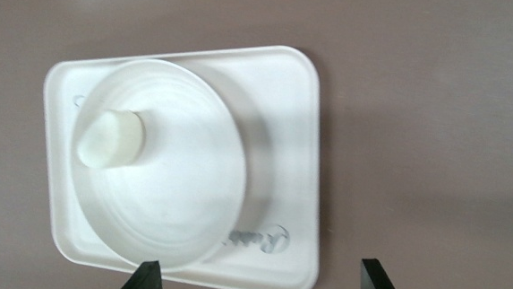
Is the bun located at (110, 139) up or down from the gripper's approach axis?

Up.

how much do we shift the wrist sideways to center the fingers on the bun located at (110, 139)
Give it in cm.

Left by 15.0 cm.

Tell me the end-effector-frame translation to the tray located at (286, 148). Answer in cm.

Right by 1.5 cm, up by 3.6 cm and forward by 14.8 cm.

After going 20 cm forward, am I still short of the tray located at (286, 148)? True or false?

False.

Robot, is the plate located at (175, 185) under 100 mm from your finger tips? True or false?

False.

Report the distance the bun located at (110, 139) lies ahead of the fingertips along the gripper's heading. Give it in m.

~0.167 m.

